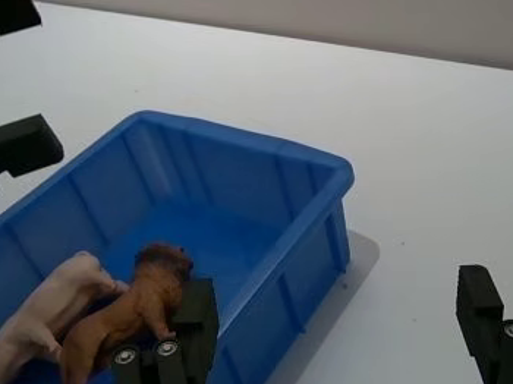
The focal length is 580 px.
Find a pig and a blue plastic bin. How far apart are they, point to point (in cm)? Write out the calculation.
Pig: pixel (79, 280), depth ≈ 32.0 cm
Blue plastic bin: pixel (249, 200), depth ≈ 38.5 cm
Difference in the image plane ≈ 9.5 cm
Depth difference = 38.5 - 32.0 = 6.5 cm
Distance = √(difference in the image plane² + depth difference²) = √(9.5² + 6.5²) = 11.5 cm
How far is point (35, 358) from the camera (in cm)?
33.0
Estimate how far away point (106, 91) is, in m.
0.588
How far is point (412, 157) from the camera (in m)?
0.432
